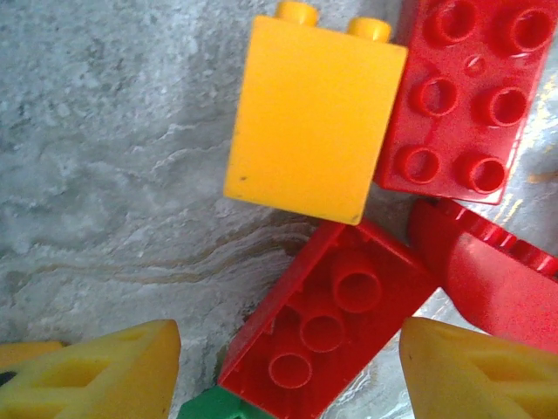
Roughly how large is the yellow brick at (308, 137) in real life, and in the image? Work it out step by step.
Physical size ≈ 3.8 cm
Endpoints: (293, 210), (332, 31)
Size in the image = √((332 − 293)² + (210 − 31)²) = 183 px
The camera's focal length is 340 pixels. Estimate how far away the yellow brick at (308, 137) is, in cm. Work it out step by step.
Depth = focal length × physical size ÷ size in the image = 340 × 3.8 ÷ 183 = 7.1 cm
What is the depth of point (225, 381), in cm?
10.2
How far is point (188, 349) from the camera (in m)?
0.126
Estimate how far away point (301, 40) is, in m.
0.068
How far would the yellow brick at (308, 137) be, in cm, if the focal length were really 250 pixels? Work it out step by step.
Depth = focal length × physical size ÷ size in the image = 250 × 3.8 ÷ 183 = 5.2 cm
